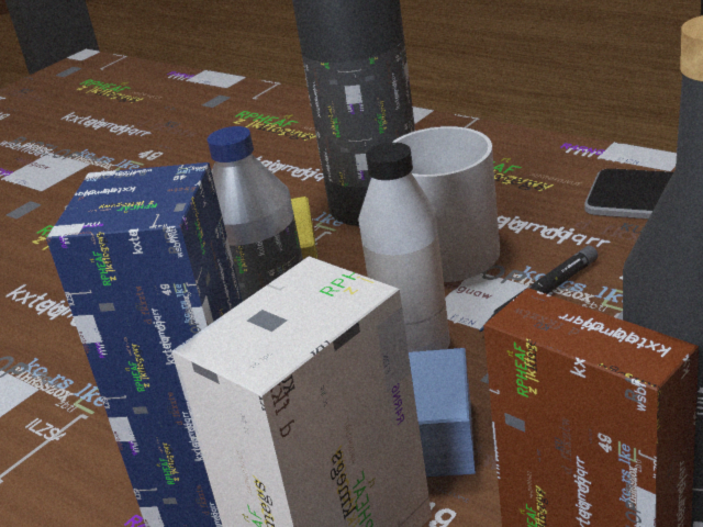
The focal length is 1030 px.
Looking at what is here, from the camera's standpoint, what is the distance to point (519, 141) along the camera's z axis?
1.019 metres

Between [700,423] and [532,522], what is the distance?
0.346 feet

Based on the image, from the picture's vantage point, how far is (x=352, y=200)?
0.908 m

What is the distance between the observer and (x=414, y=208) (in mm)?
683

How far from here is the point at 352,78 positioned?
33.22 inches

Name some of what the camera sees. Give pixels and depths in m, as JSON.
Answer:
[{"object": "mug", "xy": [458, 195], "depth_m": 0.784}, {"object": "box", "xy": [309, 405], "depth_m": 0.497}]

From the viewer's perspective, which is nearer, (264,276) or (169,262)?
(169,262)

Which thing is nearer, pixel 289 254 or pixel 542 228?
pixel 289 254

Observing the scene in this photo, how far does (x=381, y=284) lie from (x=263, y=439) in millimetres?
102

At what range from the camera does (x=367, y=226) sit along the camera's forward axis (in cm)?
69.2

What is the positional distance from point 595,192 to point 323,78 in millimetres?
256

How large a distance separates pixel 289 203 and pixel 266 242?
0.033 m

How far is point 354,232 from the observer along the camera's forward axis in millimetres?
913

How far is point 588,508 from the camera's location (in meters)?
0.485

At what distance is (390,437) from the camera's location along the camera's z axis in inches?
21.93

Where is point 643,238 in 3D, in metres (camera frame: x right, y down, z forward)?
(0.130, -0.011, 0.458)

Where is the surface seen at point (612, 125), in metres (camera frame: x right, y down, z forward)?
(0.600, -0.317, 2.367)

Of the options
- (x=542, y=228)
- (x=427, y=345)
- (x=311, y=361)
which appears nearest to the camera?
(x=311, y=361)
